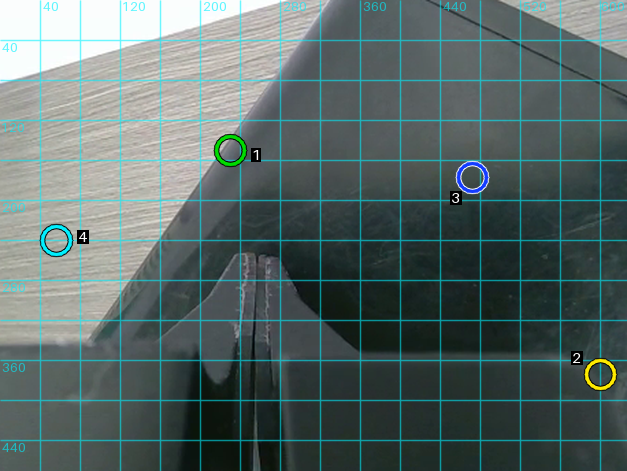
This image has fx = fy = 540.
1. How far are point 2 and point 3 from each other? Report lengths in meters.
0.051 m
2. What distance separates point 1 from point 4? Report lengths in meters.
0.313 m
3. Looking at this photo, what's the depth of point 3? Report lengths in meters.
0.134 m
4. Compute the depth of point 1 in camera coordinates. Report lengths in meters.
0.168 m
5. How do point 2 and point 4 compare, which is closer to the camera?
point 2
